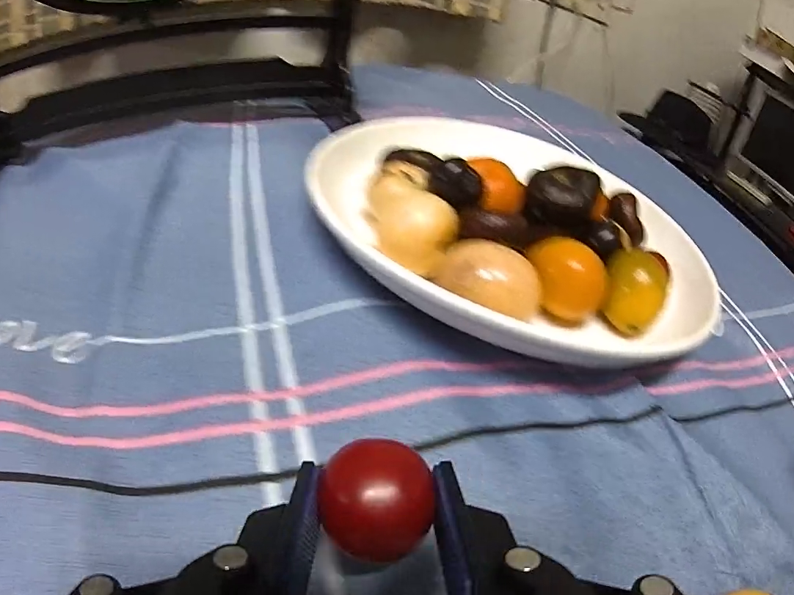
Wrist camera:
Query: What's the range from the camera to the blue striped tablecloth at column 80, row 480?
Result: 13 cm.
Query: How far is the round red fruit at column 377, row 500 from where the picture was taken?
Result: 10 cm.
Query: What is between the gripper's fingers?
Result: A shiny red ball-like object is between the gripper's fingers.
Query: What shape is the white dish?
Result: The white dish is oval.
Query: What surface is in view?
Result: A cloth-covered table
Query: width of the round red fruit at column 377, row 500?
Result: 3 cm.
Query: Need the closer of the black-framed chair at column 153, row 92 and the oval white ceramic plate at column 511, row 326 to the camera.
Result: The oval white ceramic plate.
